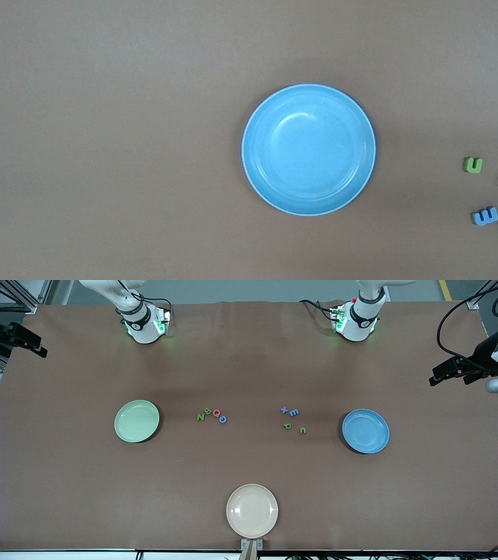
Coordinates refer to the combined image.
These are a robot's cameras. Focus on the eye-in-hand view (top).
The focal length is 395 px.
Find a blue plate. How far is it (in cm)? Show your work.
Pixel: (307, 150)
Opposite edges: (242, 150), (376, 150)
Size in pixels = 376 - 242 = 134 px
True size ≈ 20.1 cm
Distance = focal length × true size / size in pixels = 395 × 20.1 / 134 = 59.3 cm
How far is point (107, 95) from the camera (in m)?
0.589
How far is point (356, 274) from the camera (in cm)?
65.4
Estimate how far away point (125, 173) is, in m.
0.612
